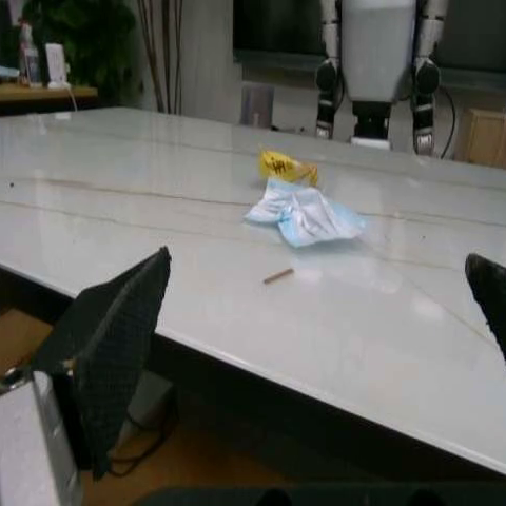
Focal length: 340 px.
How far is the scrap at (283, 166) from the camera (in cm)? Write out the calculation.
Physical span ≈ 8.7 cm
Edges: (258, 163), (317, 172)
Span in pixels = √((317 − 258)² + (172 − 163)²) = 60 px
Distance = focal length × physical span / span in pixels = 340 × 8.7 / 60 = 49.3 cm
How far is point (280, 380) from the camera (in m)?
0.209
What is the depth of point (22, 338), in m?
1.442
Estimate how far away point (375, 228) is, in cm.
42.2
